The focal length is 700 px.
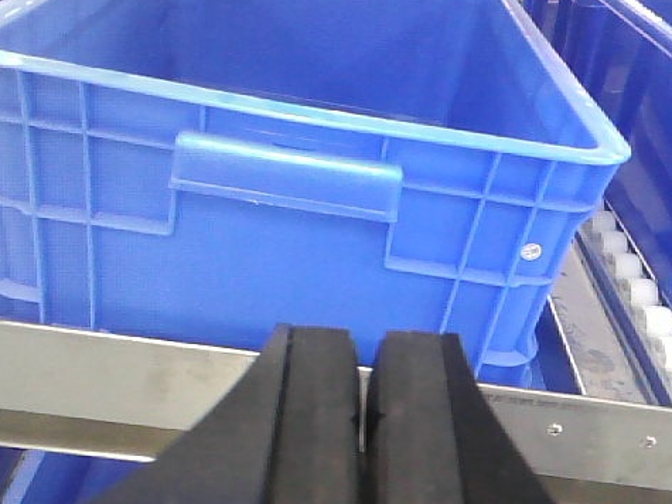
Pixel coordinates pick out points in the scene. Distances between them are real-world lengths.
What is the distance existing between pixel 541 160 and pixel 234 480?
28.2cm

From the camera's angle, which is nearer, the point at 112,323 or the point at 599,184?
the point at 599,184

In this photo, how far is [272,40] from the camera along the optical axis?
0.712m

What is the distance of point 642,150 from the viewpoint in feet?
1.888

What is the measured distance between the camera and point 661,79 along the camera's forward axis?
544mm

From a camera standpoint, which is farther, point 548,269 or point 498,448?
point 548,269

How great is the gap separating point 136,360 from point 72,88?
6.16 inches

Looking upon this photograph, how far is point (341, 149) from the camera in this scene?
32.5 centimetres

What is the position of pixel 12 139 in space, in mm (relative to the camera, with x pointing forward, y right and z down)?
(334, -153, -53)

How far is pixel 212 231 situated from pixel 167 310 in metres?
0.061

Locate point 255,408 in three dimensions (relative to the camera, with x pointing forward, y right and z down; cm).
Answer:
(9.4, -1.1, 2.1)

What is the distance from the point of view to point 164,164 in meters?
0.339

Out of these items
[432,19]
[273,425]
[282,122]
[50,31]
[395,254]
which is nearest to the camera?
[273,425]

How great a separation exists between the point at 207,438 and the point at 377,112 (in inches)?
27.29

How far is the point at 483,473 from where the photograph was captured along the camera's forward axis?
0.086 metres

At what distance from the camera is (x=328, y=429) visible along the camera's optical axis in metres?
0.093

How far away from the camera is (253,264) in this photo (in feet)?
1.211

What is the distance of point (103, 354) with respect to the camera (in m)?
0.396

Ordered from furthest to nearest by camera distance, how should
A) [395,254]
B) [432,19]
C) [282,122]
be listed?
[432,19] > [395,254] > [282,122]

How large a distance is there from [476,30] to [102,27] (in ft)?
1.177

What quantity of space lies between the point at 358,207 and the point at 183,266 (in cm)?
10.6

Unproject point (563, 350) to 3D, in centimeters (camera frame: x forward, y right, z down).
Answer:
(43.7, 14.1, 6.1)

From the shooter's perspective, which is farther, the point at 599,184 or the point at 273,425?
the point at 599,184
